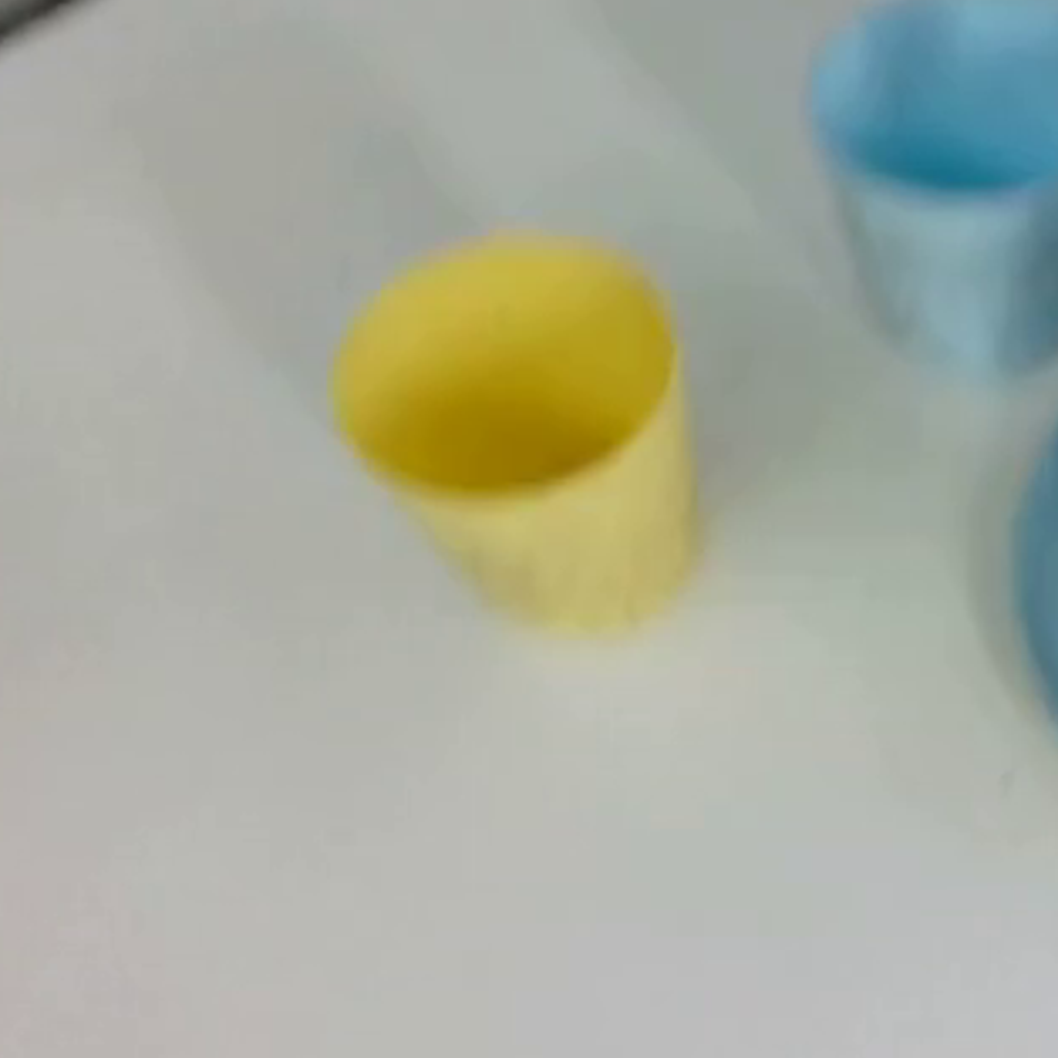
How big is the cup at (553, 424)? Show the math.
Real size ≈ 10.0 cm
Opposite edges: (415, 266), (686, 575)
Size in the image = √((686 − 415)² + (575 − 266)²) = 411 px
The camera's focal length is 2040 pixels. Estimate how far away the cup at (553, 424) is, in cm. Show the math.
Depth = focal length × real size / size in the image = 2040 × 10.0 / 411 = 49.6 cm
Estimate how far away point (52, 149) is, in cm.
62.7
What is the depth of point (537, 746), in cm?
49.9
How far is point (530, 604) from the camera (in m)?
0.498
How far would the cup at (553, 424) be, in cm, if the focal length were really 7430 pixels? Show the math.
Depth = focal length × real size / size in the image = 7430 × 10.0 / 411 = 180.8 cm
